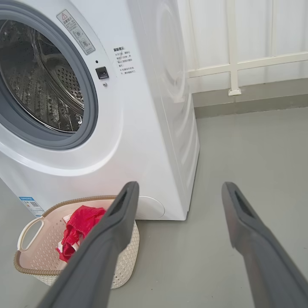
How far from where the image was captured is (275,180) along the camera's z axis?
745 millimetres

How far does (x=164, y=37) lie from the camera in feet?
1.887

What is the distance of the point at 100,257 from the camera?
69 mm

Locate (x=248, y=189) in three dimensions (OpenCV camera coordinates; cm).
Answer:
(34.9, 13.1, 74.9)

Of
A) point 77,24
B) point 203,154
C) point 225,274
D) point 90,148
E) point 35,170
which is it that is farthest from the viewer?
point 203,154

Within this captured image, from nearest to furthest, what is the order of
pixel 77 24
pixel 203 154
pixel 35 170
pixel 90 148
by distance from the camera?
1. pixel 77 24
2. pixel 90 148
3. pixel 35 170
4. pixel 203 154

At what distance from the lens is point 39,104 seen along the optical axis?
2.584ft

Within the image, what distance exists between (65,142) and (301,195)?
0.770 meters

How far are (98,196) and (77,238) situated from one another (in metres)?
0.155

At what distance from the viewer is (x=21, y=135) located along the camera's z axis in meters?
0.676

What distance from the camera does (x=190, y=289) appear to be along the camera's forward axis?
1.675ft

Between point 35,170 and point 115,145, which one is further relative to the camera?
point 35,170

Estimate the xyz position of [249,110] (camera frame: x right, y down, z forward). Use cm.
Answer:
(57.4, -26.7, 125.1)

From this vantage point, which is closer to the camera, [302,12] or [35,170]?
[35,170]

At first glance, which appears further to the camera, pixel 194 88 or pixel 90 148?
pixel 194 88

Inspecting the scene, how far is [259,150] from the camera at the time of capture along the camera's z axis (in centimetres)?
93.2

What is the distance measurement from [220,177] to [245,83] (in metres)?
0.863

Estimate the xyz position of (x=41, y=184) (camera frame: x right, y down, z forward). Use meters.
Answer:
(-0.387, 0.107, 0.754)

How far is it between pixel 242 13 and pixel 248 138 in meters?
0.727

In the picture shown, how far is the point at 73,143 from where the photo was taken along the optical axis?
2.069 feet

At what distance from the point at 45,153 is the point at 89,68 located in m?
0.333

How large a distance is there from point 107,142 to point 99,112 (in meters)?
0.084

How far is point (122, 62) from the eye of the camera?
1.466ft
